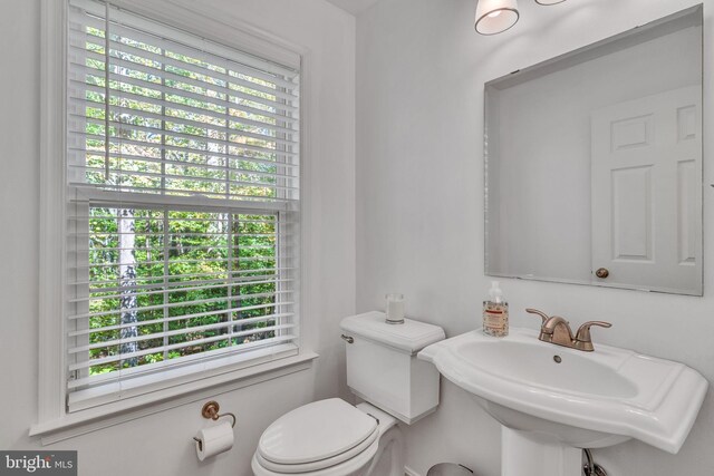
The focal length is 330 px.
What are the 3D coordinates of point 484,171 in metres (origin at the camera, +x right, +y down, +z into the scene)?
(0.50, -0.26, 1.31)

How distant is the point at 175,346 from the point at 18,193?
2.41 ft

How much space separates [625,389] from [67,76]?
190cm

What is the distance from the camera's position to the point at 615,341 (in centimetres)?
100

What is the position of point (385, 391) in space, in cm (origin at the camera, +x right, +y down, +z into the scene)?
(12, 66, 142)

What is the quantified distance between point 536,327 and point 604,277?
276 millimetres

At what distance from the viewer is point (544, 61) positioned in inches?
45.0

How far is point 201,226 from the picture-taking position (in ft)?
4.69

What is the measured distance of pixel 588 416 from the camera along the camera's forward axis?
0.68 meters

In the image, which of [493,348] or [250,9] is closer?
[493,348]

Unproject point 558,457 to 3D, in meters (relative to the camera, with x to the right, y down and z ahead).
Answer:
(0.54, 0.59, 0.89)

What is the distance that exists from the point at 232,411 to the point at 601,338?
1427mm

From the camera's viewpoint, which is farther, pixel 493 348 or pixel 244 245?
pixel 244 245

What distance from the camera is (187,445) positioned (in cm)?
131

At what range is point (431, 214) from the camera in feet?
4.95

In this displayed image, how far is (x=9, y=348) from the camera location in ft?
3.35

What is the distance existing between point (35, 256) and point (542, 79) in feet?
5.88

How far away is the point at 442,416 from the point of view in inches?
56.8

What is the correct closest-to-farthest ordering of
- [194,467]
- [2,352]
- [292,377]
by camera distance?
[2,352] < [194,467] < [292,377]

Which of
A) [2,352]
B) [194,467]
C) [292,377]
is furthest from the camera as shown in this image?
[292,377]

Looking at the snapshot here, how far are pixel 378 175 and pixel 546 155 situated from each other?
2.65 ft

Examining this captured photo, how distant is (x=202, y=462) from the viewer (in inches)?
53.2
